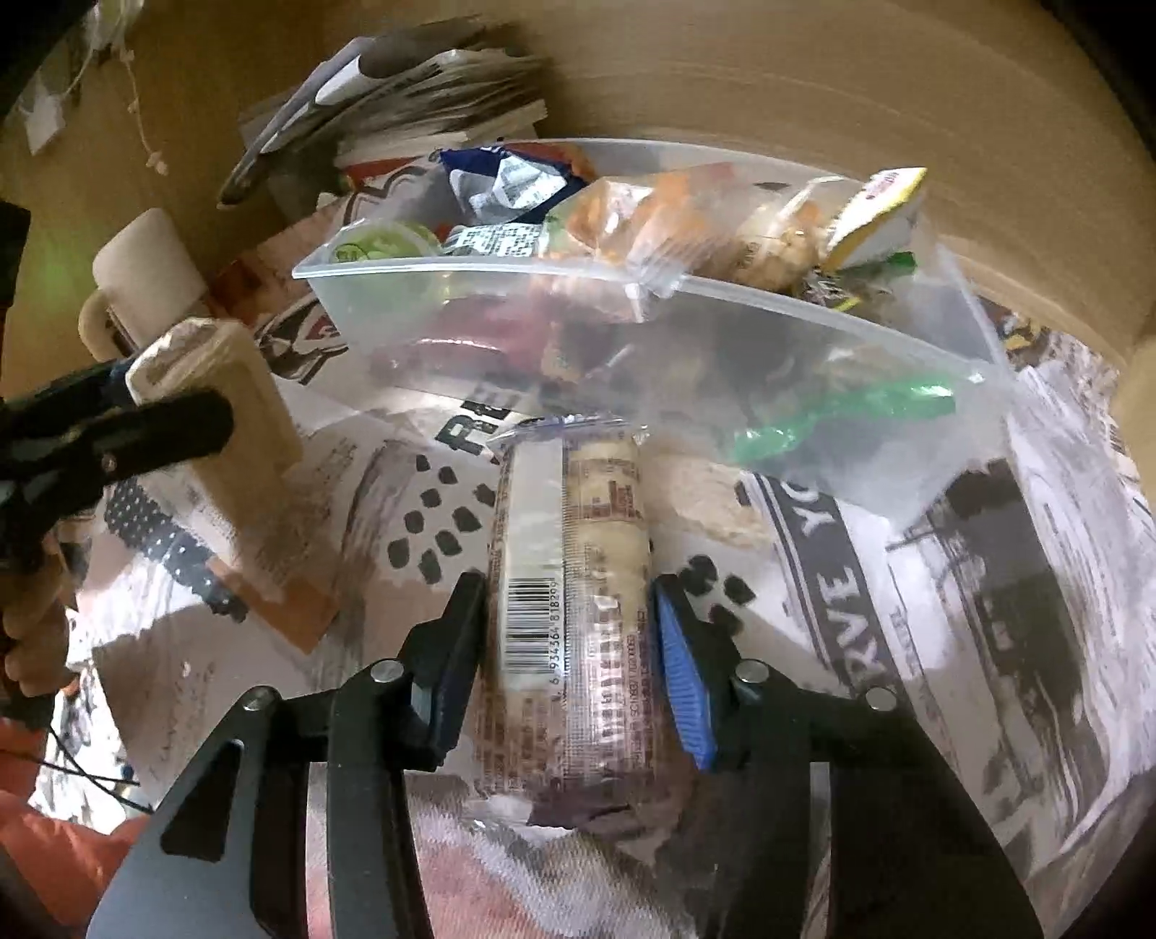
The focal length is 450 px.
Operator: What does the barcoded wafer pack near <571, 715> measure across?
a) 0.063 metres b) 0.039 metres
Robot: b
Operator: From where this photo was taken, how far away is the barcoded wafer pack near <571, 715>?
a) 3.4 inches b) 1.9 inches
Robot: a
